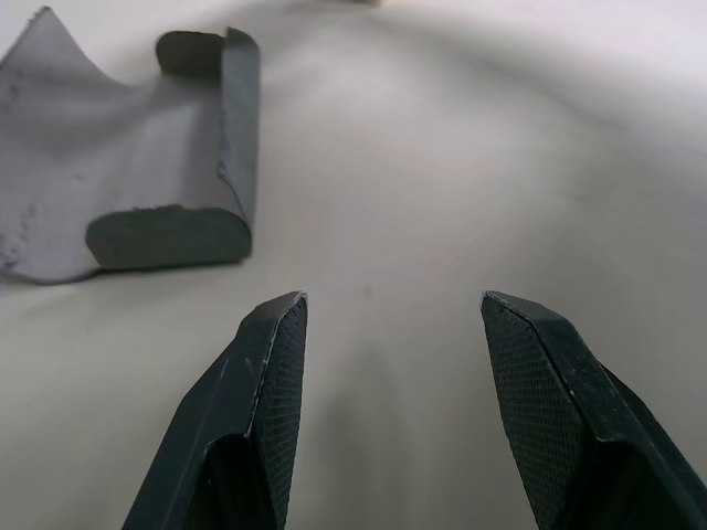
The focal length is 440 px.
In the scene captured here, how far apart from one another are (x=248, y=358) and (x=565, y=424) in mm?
49

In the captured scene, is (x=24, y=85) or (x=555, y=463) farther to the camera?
(x=24, y=85)

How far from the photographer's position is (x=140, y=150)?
205 mm

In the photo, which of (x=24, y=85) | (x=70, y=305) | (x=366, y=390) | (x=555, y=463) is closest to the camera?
(x=555, y=463)

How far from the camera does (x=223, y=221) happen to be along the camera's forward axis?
155 millimetres

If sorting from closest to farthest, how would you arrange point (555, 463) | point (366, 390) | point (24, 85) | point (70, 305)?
point (555, 463)
point (366, 390)
point (70, 305)
point (24, 85)

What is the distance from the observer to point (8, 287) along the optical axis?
164 mm

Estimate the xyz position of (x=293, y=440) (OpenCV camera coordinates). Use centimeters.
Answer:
(-1.2, 3.3, 8.3)

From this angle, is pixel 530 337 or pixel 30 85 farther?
pixel 30 85

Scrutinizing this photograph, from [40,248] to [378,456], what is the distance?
153mm

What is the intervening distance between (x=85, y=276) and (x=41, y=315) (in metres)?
0.020

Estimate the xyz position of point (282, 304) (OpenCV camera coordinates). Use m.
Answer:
(-0.015, 0.008, 0.091)

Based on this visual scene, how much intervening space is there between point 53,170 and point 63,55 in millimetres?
78

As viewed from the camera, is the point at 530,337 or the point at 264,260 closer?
the point at 530,337

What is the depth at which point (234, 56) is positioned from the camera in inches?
8.66

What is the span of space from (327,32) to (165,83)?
0.429ft

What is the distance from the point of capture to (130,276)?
16.7 centimetres

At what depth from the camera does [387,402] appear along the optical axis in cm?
13.2

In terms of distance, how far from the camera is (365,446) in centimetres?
12.3

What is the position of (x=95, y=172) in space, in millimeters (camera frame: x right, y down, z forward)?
(-114, -42, 191)

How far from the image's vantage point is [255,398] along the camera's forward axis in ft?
0.209

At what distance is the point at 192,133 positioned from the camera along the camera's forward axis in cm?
21.6

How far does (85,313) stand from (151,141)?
9.4 centimetres
